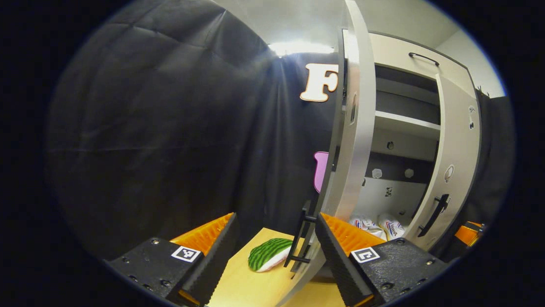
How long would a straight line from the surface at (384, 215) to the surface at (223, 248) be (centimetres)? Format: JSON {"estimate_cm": 66.9}
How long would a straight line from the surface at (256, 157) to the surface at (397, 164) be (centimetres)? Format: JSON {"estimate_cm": 77.4}
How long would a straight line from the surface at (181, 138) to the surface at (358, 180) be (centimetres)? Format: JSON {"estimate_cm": 60.1}
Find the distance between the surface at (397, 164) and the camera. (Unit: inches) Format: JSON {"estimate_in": 19.5}
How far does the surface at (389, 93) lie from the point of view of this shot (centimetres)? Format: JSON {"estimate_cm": 47.4}
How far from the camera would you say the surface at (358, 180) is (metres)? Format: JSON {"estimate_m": 0.156}
